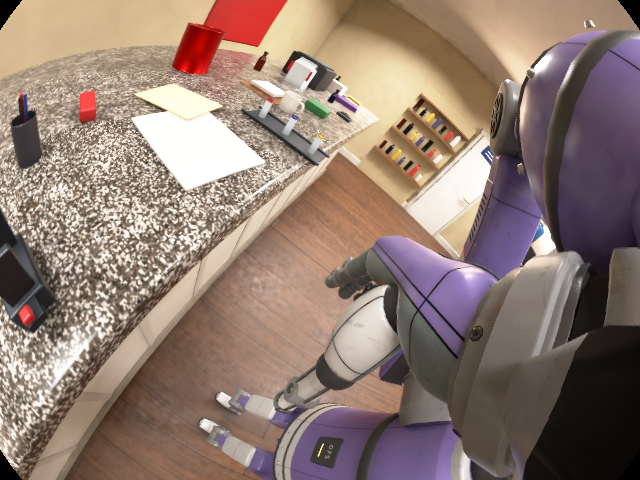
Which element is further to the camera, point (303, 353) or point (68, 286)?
point (303, 353)

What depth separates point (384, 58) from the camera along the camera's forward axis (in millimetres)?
3036

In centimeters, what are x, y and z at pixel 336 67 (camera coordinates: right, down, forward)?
(30.2, -315.4, 339.1)

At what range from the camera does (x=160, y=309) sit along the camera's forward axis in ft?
2.600

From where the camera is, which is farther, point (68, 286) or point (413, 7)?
point (413, 7)

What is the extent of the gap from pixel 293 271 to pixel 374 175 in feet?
10.013

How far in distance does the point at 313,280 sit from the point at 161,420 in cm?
160.0

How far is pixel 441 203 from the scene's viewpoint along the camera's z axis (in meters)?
4.056

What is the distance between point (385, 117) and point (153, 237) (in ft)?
14.014

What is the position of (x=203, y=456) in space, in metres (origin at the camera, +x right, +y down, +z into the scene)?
(-0.637, 1.183, 0.742)

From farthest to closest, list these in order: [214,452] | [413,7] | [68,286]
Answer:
1. [413,7]
2. [214,452]
3. [68,286]

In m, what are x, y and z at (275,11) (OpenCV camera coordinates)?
(-0.520, -2.668, 1.709)

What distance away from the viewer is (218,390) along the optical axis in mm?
1057

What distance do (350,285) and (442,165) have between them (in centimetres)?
434.1

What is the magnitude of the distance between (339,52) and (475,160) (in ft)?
10.352

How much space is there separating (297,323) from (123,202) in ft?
5.019

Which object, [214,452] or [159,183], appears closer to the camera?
[159,183]

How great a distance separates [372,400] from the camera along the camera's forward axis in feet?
5.052

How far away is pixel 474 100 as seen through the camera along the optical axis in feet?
9.403

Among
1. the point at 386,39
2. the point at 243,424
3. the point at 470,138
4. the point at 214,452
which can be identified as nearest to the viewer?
the point at 214,452

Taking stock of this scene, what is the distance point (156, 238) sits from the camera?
313 millimetres

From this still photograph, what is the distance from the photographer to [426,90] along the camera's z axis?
3.047 meters

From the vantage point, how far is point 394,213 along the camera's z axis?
12.969 feet
